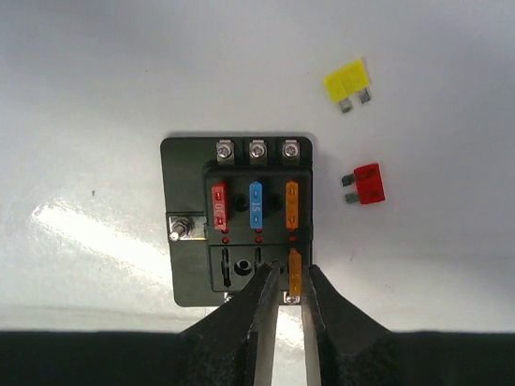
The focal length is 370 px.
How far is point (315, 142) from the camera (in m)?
0.176
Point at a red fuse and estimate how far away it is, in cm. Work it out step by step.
Position in the image: (367, 177)
Opposite edges: (359, 168), (366, 204)
Apparent size = √((366 − 359)² + (204 − 168)²) = 37 px
Real size ≈ 1.8 cm
Distance from the camera = focal length × real size ÷ apparent size = 370 × 1.8 ÷ 37 = 18.0 cm
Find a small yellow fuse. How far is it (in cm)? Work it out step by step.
Position in the image: (346, 81)
Opposite edges: (331, 96), (368, 77)
Apparent size = √((368 − 331)² + (96 − 77)²) = 42 px
Real size ≈ 1.9 cm
Distance from the camera = focal length × real size ÷ apparent size = 370 × 1.9 ÷ 42 = 16.7 cm
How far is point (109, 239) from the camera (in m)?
0.185
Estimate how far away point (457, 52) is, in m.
0.167
